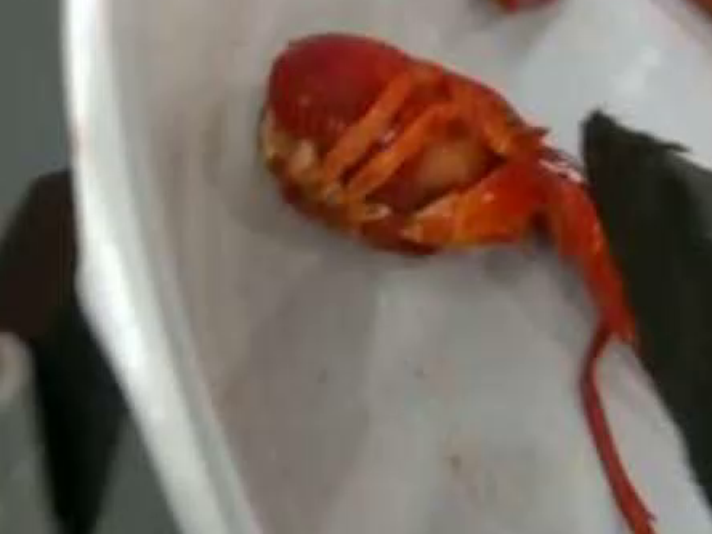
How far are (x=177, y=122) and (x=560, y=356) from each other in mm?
91

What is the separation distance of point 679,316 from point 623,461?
76 mm

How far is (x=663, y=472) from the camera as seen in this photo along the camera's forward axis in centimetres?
17.5

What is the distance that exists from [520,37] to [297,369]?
0.282ft

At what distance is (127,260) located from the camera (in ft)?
0.208

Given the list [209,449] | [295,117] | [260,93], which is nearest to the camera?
[209,449]

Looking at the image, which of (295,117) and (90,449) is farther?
(295,117)

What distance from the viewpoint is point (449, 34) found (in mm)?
187

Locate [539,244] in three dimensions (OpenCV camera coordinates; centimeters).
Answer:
(4.2, -0.4, 18.0)

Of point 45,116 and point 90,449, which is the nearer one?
point 90,449

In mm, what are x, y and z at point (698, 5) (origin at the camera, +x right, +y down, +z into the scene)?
(93, -54, 210)

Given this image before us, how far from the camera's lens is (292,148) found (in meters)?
0.146

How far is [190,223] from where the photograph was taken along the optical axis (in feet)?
0.522

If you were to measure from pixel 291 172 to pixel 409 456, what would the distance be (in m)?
0.050

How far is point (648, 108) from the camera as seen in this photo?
0.652 ft

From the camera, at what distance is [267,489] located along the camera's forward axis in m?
0.152

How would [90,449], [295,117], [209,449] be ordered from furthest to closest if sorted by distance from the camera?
[295,117], [90,449], [209,449]

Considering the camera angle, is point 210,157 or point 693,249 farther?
point 210,157

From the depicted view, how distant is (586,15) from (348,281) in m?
0.087

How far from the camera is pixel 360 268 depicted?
16.7cm

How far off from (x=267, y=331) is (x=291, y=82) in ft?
0.127

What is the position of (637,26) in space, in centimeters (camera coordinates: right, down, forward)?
(7.4, -4.8, 20.4)

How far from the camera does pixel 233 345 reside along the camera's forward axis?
0.514ft
